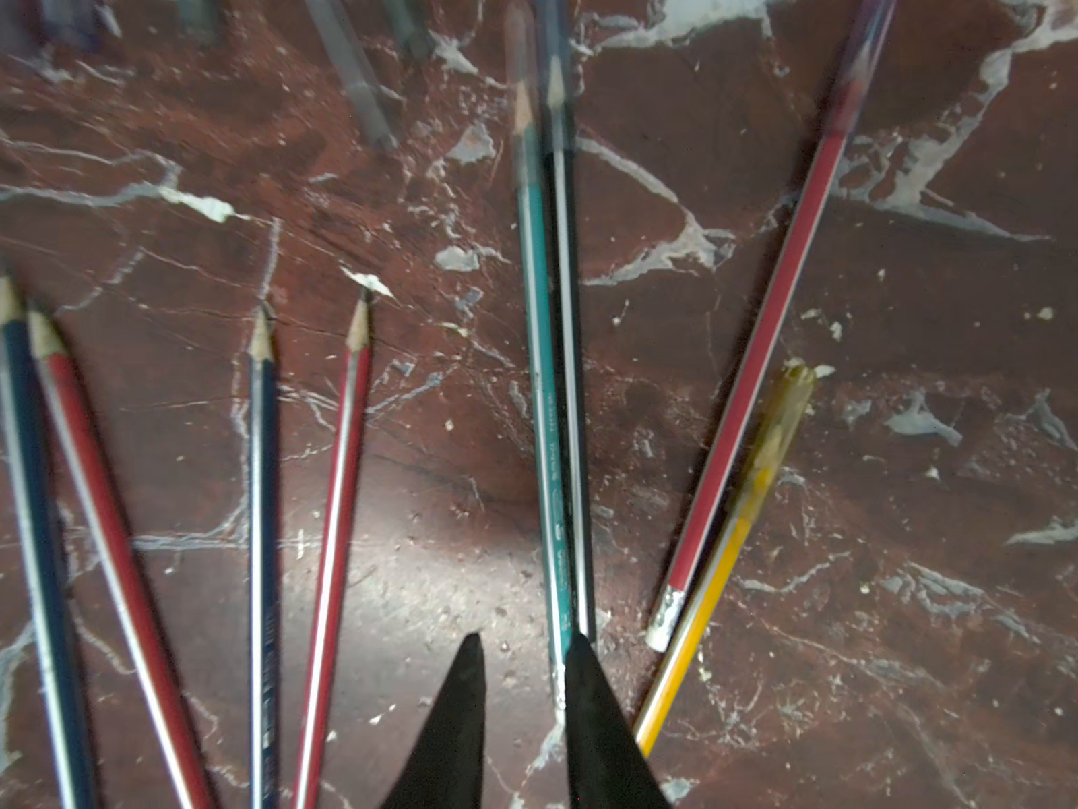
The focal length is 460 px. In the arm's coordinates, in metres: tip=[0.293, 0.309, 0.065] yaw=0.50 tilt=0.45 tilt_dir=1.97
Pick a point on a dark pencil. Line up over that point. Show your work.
Dark pencil: at (262, 577)
Spot straight below the gripper: (518, 564)
Gap right in the picture ≈ -0.079 m
Gap up in the picture ≈ -0.003 m
Picture right, in the arm's axes = (cos(yaw), sin(yaw)) = (cos(0.50), sin(0.50)) = (0.878, 0.479)
Picture up, in the arm's axes = (-sin(yaw), cos(yaw)) = (-0.479, 0.878)
Move = gap right · picture right + gap up · picture up = -0.079 · (0.878, 0.479) + (-0.003) · (-0.479, 0.878) = (-0.068, -0.040) m
Goal = tip + move = (0.293, 0.309) + (-0.068, -0.040) = (0.225, 0.269) m
Distance to move = √((-0.068)² + (-0.040)²) = 0.079 m
Lined up already (within 0.02 m)? 0.079 ≥ 0.02, so no
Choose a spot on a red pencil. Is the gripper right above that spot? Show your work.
Red pencil: at (65, 397)
Spot straight below the gripper: (518, 564)
Gap right in the picture ≈ -0.133 m
Gap up in the picture ≈ 0.049 m
Picture right, in the arm's axes = (cos(yaw), sin(yaw)) = (cos(0.50), sin(0.50)) = (0.878, 0.479)
Picture up, in the arm's axes = (-sin(yaw), cos(yaw)) = (-0.479, 0.878)
Move = gap right · picture right + gap up · picture up = -0.133 · (0.878, 0.479) + 0.049 · (-0.479, 0.878) = (-0.140, -0.021) m
Goal = tip + move = (0.293, 0.309) + (-0.140, -0.021) = (0.153, 0.288) m
Distance to move = √((-0.140)² + (-0.021)²) = 0.142 m
Lined up (within 0.02 m)? 0.142 ≥ 0.02, so no
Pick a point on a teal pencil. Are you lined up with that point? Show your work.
Teal pencil: at (523, 74)
Spot straight below the gripper: (518, 564)
Gap right in the picture ≈ 0.000 m
Gap up in the picture ≈ 0.138 m
Picture right, in the arm's axes = (cos(yaw), sin(yaw)) = (cos(0.50), sin(0.50)) = (0.878, 0.479)
Picture up, in the arm's axes = (-sin(yaw), cos(yaw)) = (-0.479, 0.878)
Move = gap right · picture right + gap up · picture up = 0.000 · (0.878, 0.479) + 0.138 · (-0.479, 0.878) = (-0.066, 0.121) m
Goal = tip + move = (0.293, 0.309) + (-0.066, 0.121) = (0.227, 0.430) m
Distance to move = √((-0.066)² + 0.121²) = 0.138 m
Lined up (within 0.02 m)? 0.138 ≥ 0.02, so no
